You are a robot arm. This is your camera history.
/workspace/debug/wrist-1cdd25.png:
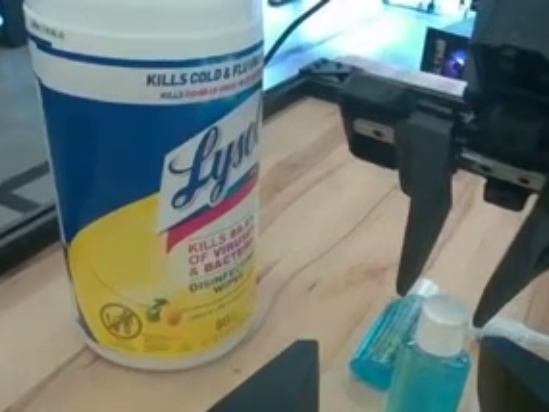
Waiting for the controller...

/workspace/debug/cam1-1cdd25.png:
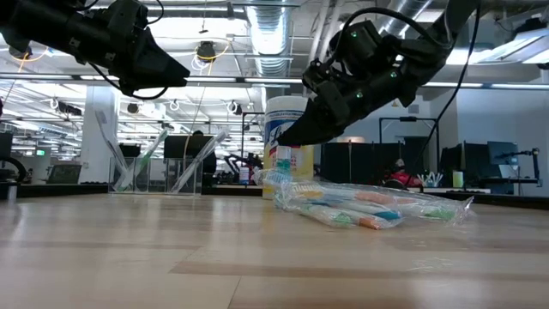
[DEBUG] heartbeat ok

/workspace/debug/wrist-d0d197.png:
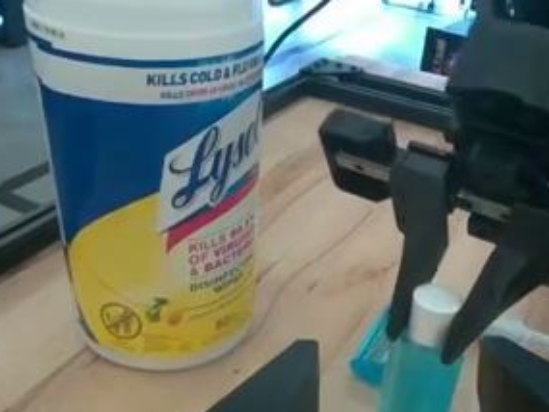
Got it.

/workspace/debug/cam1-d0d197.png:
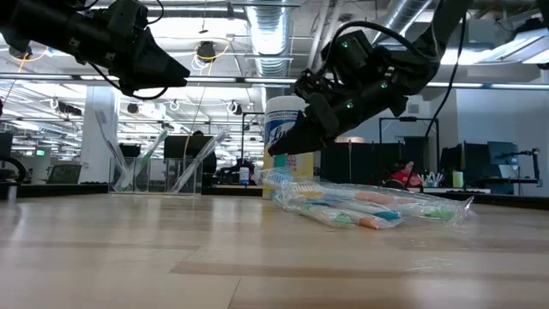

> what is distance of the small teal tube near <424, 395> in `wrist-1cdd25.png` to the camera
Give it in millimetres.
292 millimetres.
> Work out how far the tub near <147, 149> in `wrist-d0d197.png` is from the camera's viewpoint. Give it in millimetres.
290 millimetres.
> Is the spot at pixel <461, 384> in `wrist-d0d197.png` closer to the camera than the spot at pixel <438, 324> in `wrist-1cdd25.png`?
No.
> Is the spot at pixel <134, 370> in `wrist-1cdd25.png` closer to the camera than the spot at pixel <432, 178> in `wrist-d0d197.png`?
No.
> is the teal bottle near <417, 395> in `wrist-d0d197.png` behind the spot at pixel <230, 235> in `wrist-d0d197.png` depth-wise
No.
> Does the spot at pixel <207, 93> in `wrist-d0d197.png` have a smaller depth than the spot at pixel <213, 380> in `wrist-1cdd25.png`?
Yes.
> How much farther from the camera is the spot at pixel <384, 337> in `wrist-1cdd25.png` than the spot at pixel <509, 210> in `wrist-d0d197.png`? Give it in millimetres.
73 millimetres.
